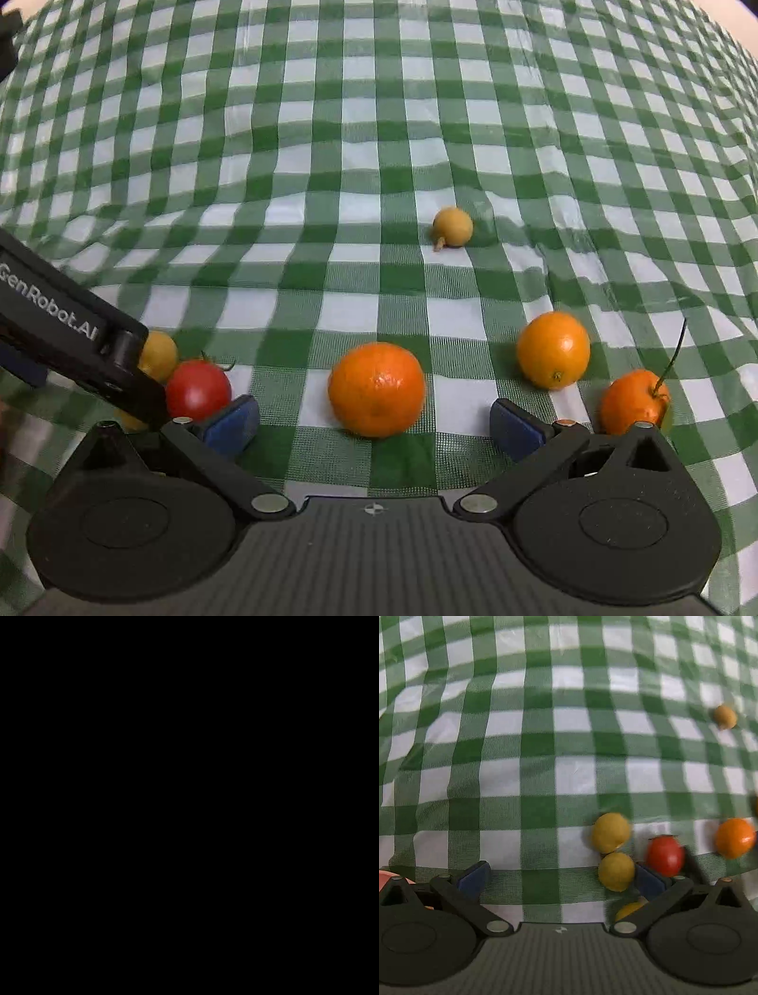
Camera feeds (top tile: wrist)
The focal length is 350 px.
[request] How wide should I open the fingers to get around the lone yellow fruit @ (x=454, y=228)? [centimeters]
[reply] around 3.1 centimeters
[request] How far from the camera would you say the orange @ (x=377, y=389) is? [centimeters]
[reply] around 12.8 centimeters
